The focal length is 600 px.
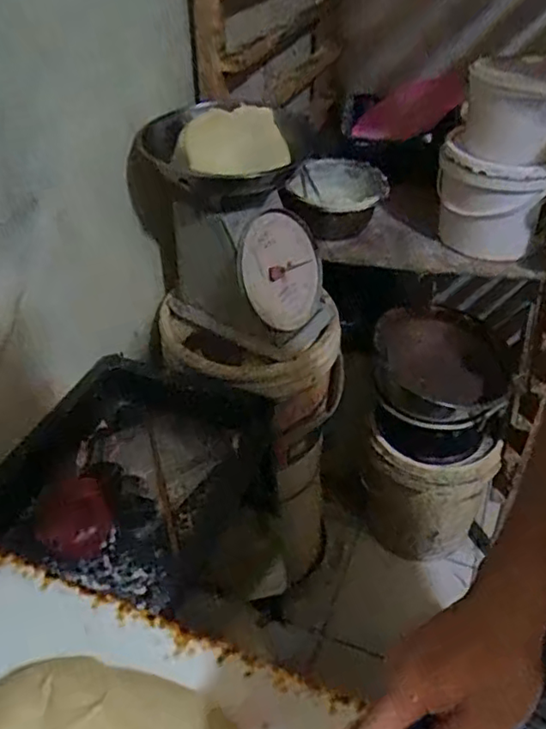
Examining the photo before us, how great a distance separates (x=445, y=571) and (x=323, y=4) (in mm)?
1313

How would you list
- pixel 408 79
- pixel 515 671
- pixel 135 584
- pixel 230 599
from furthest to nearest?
pixel 408 79 > pixel 230 599 > pixel 135 584 > pixel 515 671

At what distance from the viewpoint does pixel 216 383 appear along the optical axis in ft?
3.047

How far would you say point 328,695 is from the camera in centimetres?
52.4

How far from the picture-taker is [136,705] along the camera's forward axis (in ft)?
1.585

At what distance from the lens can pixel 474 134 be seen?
0.973 m

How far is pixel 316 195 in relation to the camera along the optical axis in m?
1.123

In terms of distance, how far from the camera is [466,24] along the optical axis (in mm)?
1288

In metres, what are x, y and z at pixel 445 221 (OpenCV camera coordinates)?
(0.301, -0.248, 1.033)

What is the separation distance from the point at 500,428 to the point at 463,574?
1.395ft

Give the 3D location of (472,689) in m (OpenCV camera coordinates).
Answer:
(0.116, 0.190, 0.339)

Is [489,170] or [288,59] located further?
[288,59]

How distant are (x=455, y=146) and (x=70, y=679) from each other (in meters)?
0.939

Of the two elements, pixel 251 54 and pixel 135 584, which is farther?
pixel 251 54

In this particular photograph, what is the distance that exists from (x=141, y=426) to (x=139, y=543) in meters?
0.192

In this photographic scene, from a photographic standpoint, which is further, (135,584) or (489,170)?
(489,170)

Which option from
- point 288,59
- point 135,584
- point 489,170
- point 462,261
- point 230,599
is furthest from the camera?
point 288,59

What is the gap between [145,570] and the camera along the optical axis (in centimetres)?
74.8

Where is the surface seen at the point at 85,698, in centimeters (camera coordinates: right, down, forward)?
(-15.3, 27.2, 48.4)

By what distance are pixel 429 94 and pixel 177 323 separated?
77.5cm

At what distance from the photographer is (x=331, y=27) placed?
130.6cm

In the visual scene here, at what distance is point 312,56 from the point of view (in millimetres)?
1272

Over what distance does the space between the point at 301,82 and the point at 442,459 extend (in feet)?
2.758
